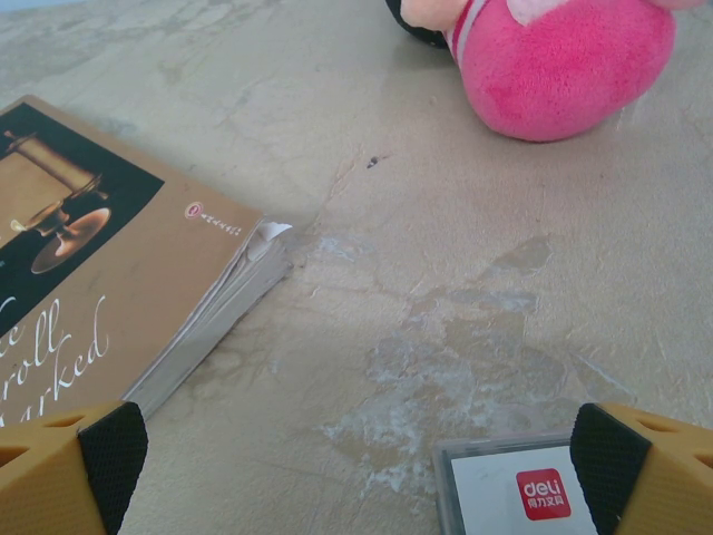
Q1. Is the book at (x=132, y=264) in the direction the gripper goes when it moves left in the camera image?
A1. yes

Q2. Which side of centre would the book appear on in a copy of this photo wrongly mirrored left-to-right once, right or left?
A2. right

